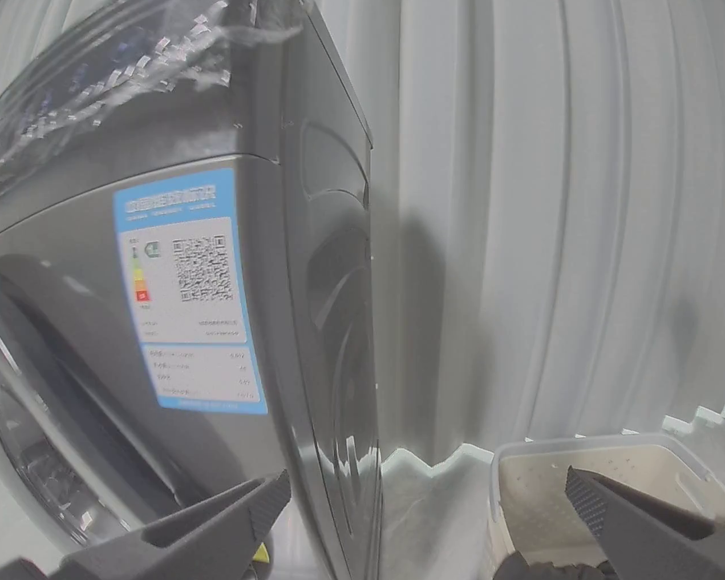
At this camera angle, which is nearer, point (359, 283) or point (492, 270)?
point (359, 283)

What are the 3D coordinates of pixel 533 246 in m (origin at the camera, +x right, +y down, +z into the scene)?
(0.384, -0.109, 0.607)

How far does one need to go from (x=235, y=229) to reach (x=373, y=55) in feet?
2.13

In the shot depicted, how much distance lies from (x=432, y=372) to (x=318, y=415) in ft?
1.82

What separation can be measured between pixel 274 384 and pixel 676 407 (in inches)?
54.30

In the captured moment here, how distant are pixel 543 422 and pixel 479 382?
10.41 inches

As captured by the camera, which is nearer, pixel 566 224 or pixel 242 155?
pixel 242 155

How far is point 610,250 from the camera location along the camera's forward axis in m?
0.56

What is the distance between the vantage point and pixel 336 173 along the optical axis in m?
0.25

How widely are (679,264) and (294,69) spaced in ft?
3.48

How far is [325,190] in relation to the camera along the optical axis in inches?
8.50

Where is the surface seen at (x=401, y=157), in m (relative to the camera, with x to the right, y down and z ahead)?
(0.081, -0.307, 0.659)

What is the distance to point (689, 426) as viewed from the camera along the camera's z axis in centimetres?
63.0

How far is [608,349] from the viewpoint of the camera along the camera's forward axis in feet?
2.20

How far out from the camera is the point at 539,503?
40.3cm

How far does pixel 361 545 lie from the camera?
0.28 m

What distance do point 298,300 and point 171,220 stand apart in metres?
0.07

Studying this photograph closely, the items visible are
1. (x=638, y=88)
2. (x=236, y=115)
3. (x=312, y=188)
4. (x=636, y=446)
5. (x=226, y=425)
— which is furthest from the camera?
(x=638, y=88)

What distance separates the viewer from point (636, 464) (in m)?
0.34

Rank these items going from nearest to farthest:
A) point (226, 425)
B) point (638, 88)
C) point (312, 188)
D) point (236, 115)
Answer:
point (236, 115) < point (226, 425) < point (312, 188) < point (638, 88)

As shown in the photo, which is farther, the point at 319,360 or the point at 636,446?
the point at 636,446

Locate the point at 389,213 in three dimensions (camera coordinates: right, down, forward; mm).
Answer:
(57, -173, 667)

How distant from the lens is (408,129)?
0.63 m
